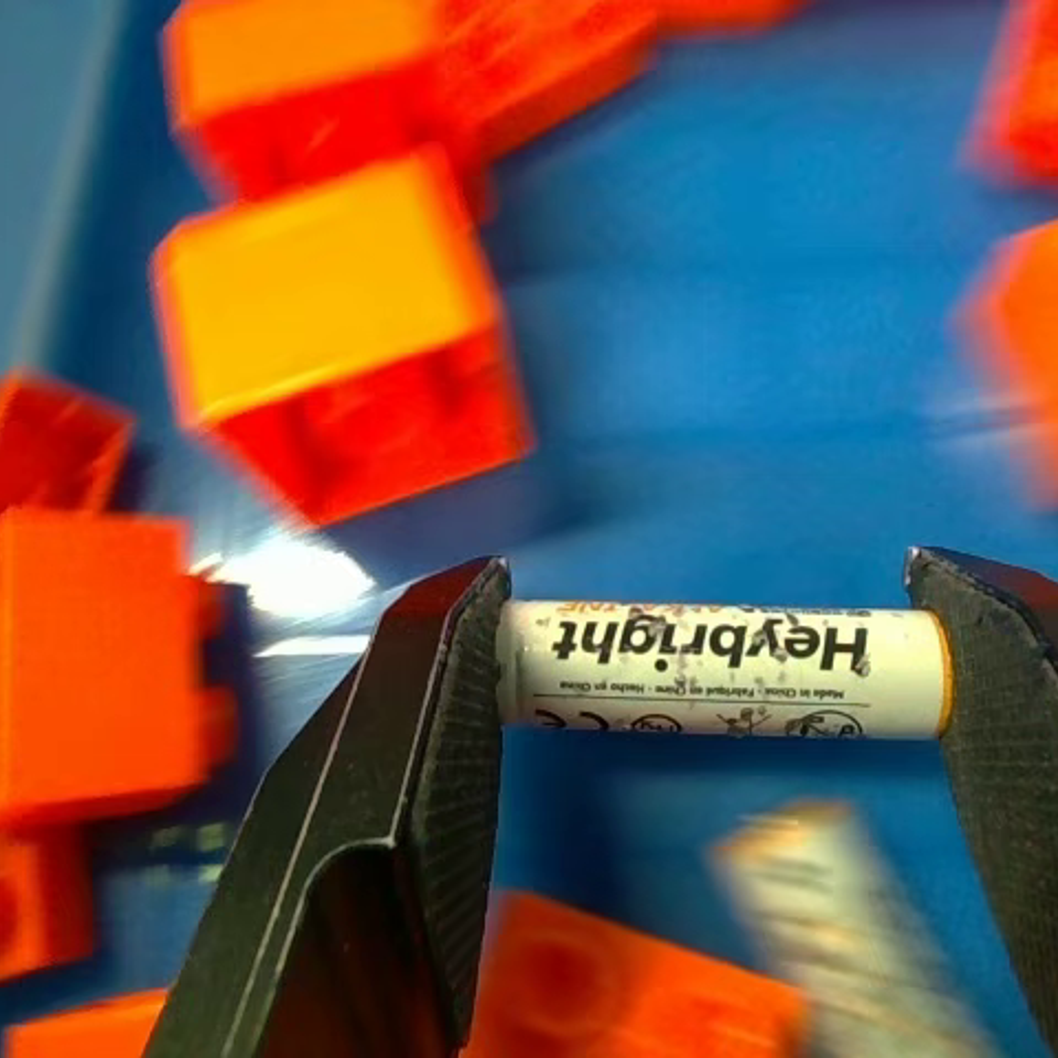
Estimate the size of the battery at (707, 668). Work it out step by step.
Physical size ≈ 4.7 cm
Endpoints: (500, 663), (952, 676)
Size in pixels = √((952 − 500)² + (676 − 663)²) = 452 px
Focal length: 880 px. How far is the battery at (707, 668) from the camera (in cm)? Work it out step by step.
Distance = focal length × physical size / size in pixels = 880 × 4.7 / 452 = 9.2 cm
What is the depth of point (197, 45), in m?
0.114
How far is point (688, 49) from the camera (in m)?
0.150
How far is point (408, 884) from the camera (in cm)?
6.1
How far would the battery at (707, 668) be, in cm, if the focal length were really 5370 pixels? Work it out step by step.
Distance = focal length × physical size / size in pixels = 5370 × 4.7 / 452 = 55.8 cm
